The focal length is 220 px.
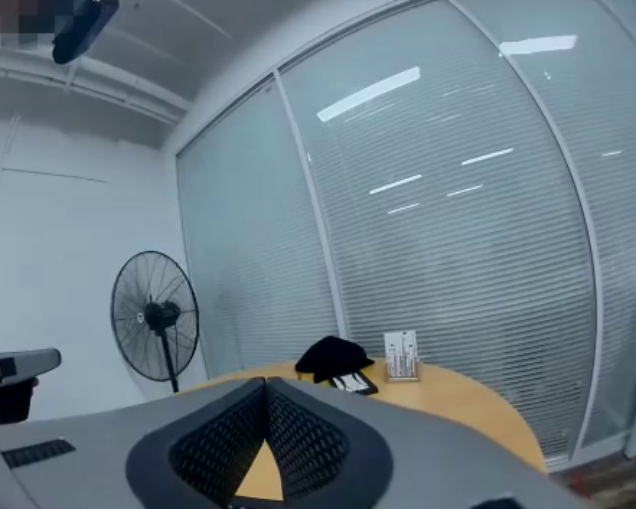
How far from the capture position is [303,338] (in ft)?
3.192

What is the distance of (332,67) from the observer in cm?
88.9

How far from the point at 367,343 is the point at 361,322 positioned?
3.64 inches

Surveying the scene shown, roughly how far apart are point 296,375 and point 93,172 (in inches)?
67.56

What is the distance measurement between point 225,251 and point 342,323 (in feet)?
2.487

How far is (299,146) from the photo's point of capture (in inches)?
37.97

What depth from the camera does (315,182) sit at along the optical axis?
3.103ft

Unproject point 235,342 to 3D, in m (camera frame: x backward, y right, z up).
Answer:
(-1.150, -0.469, -0.520)

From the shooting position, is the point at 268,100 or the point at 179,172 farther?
the point at 179,172

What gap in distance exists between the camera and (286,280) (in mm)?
1011

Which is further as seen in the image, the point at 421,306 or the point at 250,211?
the point at 250,211

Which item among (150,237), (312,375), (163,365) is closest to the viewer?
(312,375)

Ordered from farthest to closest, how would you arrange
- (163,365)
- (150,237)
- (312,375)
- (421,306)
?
(150,237) → (163,365) → (421,306) → (312,375)

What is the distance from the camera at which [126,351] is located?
33.48 inches

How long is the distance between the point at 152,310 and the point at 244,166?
0.949m

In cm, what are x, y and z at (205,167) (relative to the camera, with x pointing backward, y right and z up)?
(-124.9, -71.5, 58.1)

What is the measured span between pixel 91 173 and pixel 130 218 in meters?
0.420

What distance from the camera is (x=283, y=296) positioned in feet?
3.340

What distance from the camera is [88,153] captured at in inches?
35.32

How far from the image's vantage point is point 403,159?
2.619ft

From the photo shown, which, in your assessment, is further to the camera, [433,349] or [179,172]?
[179,172]

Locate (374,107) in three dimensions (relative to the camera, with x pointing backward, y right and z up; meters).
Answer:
(-0.829, 0.253, 0.609)

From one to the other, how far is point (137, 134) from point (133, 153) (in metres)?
0.213
